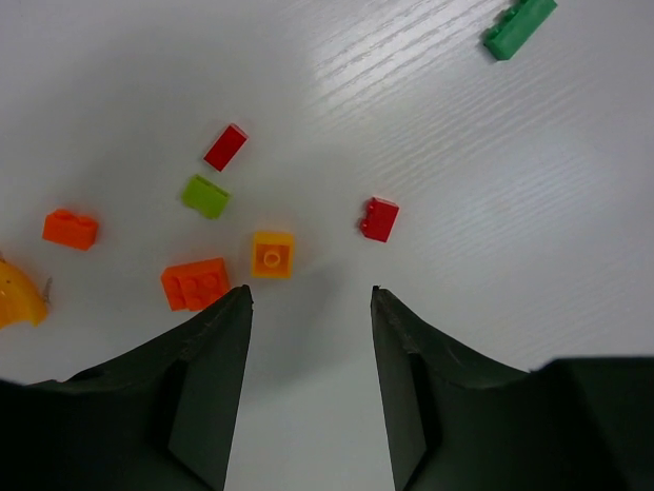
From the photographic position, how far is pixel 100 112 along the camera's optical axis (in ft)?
0.480

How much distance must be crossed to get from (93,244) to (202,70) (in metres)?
0.081

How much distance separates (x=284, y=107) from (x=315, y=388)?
0.130 m

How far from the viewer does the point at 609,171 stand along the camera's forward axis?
6.94 inches

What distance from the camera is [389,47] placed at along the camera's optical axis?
149mm

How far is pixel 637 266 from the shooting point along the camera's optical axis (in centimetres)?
19.6

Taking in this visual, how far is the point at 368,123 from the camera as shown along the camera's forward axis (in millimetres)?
158

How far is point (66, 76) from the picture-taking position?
0.463 feet

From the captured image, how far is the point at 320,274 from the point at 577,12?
0.462 feet

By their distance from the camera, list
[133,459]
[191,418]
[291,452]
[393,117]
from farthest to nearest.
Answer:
[291,452] > [393,117] > [191,418] > [133,459]

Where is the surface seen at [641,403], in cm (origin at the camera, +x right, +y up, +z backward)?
(2.4, -1.2, -3.2)

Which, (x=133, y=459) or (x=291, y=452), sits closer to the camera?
(x=133, y=459)

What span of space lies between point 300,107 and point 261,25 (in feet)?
0.099

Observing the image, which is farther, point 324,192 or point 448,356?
point 324,192

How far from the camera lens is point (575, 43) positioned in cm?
15.6

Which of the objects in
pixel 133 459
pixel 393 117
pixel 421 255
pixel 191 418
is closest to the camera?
pixel 133 459

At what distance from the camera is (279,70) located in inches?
5.82

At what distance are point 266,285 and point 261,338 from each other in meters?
0.027

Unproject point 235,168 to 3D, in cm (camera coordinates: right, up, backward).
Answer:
(-3.5, 3.0, -15.9)

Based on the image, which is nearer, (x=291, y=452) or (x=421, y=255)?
(x=421, y=255)

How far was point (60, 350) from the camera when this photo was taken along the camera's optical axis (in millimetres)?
178

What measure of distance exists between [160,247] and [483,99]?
5.55 inches

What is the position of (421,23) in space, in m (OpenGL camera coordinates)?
(0.034, 0.080, -0.147)
